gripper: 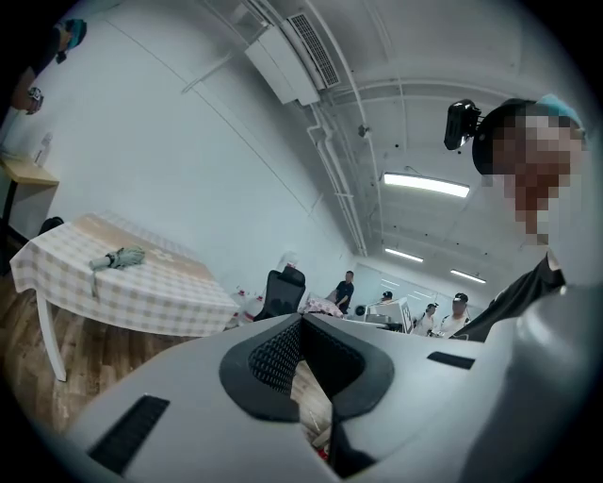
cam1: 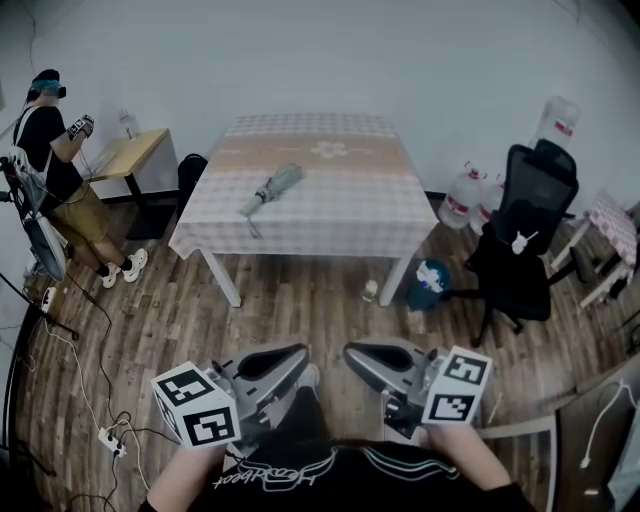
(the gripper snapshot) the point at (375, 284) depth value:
4.5 m.
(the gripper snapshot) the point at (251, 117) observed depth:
1.4 m.
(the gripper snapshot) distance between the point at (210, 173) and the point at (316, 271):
2.9 m.
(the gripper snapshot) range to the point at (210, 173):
1.3 m.
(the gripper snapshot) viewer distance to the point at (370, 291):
4.5 m.
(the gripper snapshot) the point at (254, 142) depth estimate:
1.5 m.
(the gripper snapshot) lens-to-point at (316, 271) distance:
3.4 m.
